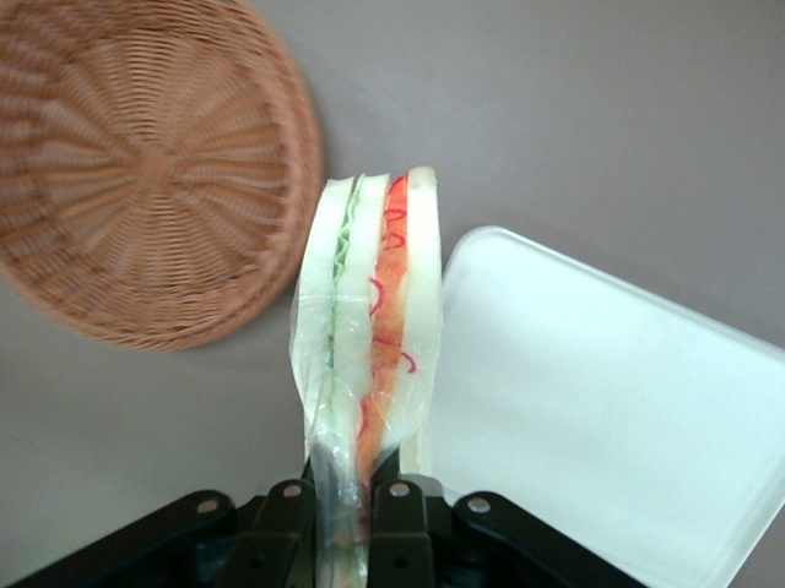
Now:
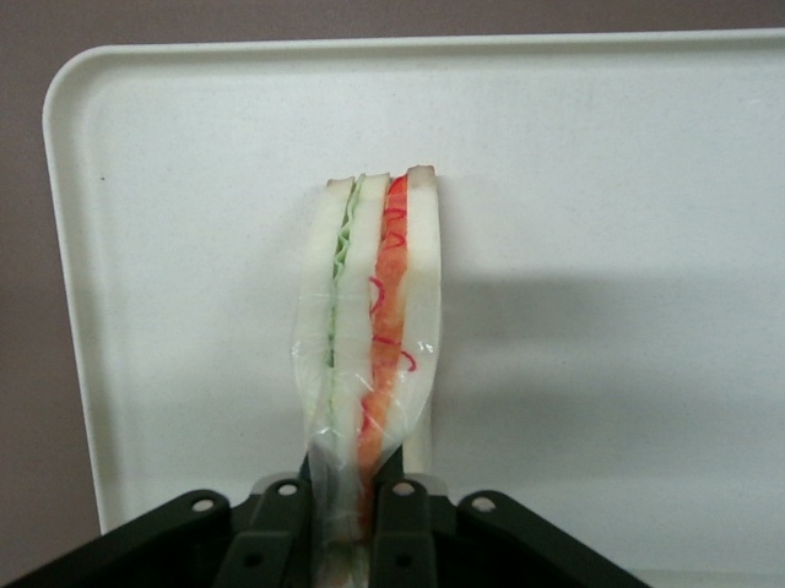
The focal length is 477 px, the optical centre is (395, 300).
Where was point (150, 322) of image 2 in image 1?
[447, 349]
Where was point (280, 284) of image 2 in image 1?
[520, 359]
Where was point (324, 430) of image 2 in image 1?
moved
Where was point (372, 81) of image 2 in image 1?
[610, 291]
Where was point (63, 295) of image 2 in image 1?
hidden
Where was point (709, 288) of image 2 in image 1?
[708, 440]
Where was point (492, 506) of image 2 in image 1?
on the gripper
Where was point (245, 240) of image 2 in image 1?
[515, 332]
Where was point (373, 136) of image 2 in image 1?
[598, 314]
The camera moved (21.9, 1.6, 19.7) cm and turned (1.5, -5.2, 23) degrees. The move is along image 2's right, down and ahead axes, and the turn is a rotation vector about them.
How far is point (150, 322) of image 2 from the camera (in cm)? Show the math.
Same point in image 1: (447, 349)
Lens distortion: small
Corrected for the turn = (447, 349) rotated by (-1.5, 5.2, -23) degrees = (508, 329)
Disparity in x = 508 − 150 = 358 px
Pixels from centre = 508 − 395 = 113 px
Depth = (focal length × move right − pixels from centre × move ahead) ÷ disparity = (477 × 21.9 − 113 × 19.7) ÷ 358 = (10446.3 − 2226.1) ÷ 358 = 8220.2 ÷ 358 = 23.0 cm
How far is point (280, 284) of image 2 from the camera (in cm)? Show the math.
Same point in image 1: (520, 359)
Lens distortion: small
Corrected for the turn = (520, 359) rotated by (-1.5, 5.2, -23) degrees = (583, 309)
Disparity in x = 583 − 280 = 303 px
Pixels from centre = 583 − 395 = 188 px
Depth = (focal length × move right − pixels from centre × move ahead) ÷ disparity = (477 × 21.9 − 188 × 19.7) ÷ 303 = (10446.3 − 3703.6) ÷ 303 = 6742.7 ÷ 303 = 22.3 cm
